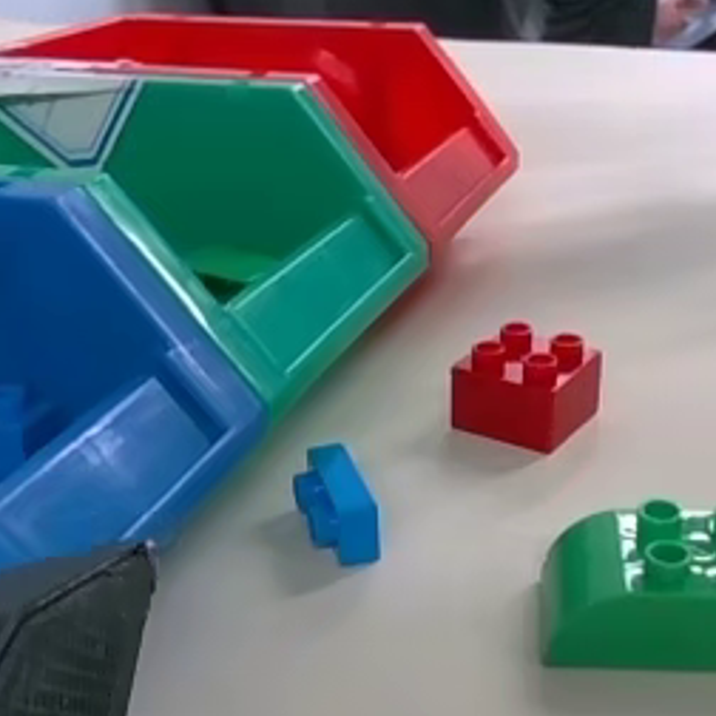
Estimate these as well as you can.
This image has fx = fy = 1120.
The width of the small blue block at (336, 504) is 1.7 centimetres.
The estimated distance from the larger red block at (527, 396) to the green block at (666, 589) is 9.8 centimetres.
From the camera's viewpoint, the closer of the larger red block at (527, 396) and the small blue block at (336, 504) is the small blue block.
